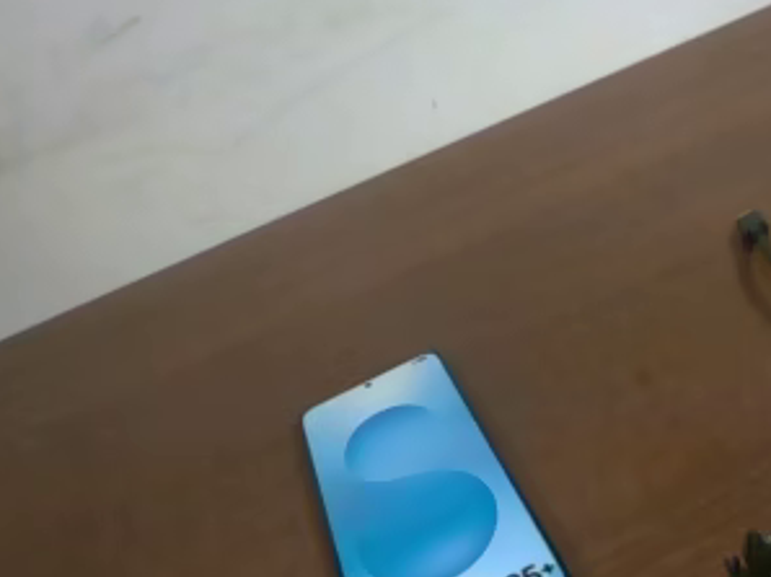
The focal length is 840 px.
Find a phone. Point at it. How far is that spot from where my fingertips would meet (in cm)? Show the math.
Where the fingertips would meet: pixel (357, 570), depth ~ 9.5 cm
Phone: pixel (454, 570), depth ~ 29.6 cm
Forward = object depth - fingertip depth = 29.6 - 9.5 = 20.1 cm
Right of the fingertips ~ 3.2 cm
Down from the fingertips ~ 7.1 cm
Distance = sqrt(forward**2 + right**2 + down**2) = sqrt(20.1**2 + 3.2**2 + 7.1**2) = 21.6 cm
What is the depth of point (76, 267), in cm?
63.0
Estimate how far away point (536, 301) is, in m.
0.429
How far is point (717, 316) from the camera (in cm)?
36.9
